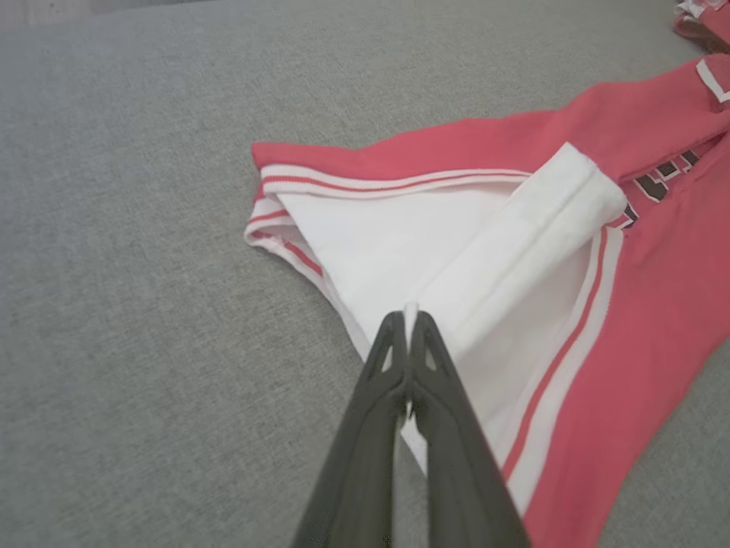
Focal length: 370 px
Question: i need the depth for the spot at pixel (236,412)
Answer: about 128 millimeters

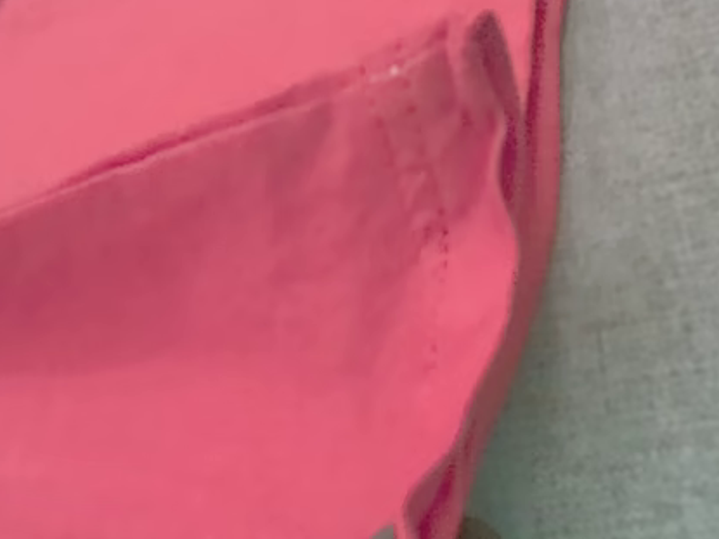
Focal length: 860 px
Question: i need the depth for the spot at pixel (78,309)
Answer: about 138 millimeters

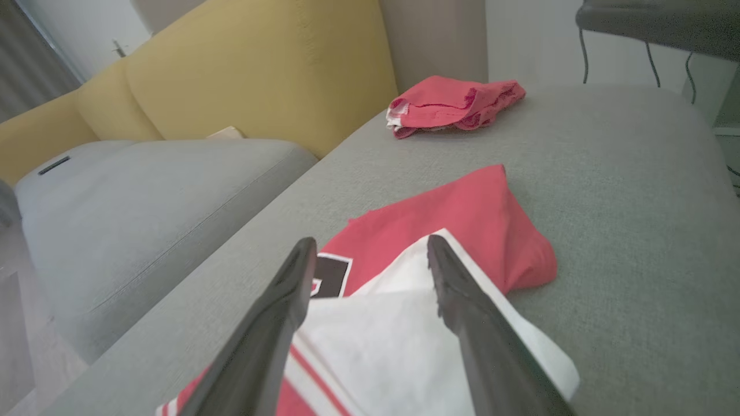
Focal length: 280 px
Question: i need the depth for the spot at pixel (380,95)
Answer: about 741 millimeters

